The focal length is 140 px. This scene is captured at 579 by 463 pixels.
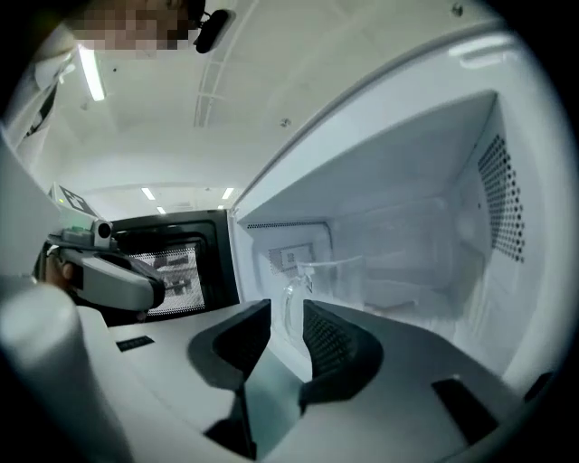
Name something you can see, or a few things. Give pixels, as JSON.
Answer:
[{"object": "clear cup", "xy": [330, 283]}]

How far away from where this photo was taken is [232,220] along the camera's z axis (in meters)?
0.23
